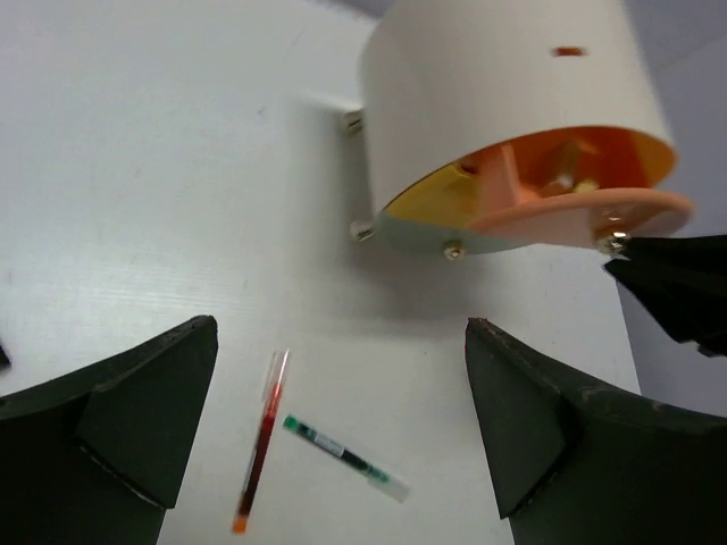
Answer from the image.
| distance from camera to the yellow drawer at (x=428, y=198) (millimetres) | 346 |
| range to pixel (x=350, y=334) (millimetres) | 430 |
| depth at pixel (x=439, y=367) (millimetres) | 476 |
| pixel (x=315, y=469) camera depth (millimetres) | 378 |
| depth to pixel (x=604, y=278) (millimetres) | 696 |
| foreground pick, pixel (x=549, y=110) vs pixel (x=125, y=391) | pixel (x=125, y=391) |
| depth of pixel (x=149, y=22) (millimetres) | 402 |
| est. distance pixel (x=604, y=278) to the yellow drawer at (x=428, y=198) (millimetres) | 489 |
